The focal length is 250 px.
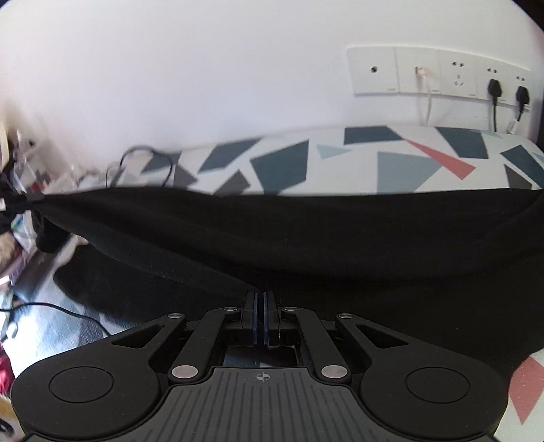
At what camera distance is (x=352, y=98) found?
39.4cm

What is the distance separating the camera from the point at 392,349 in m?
0.06

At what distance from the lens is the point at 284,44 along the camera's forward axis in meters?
0.35

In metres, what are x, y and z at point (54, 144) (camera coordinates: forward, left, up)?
(0.637, 0.723, 0.325)

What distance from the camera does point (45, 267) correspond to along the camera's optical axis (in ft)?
1.34

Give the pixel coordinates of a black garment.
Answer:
(306, 238)

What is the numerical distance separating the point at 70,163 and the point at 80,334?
719mm

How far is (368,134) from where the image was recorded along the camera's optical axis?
0.39 meters

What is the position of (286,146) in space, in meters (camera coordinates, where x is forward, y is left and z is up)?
(0.430, -0.049, 0.160)

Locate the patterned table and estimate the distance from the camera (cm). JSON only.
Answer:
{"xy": [391, 163], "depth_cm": 31.8}

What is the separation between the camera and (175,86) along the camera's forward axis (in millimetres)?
457

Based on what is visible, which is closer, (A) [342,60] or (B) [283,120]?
(A) [342,60]

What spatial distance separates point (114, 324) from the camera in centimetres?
24.0

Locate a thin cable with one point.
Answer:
(68,311)

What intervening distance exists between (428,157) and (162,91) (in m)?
0.53

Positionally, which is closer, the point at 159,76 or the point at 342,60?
the point at 342,60

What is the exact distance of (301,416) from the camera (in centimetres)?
4.1

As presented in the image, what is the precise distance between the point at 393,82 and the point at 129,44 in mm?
542

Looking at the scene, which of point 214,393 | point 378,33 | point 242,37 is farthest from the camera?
point 242,37
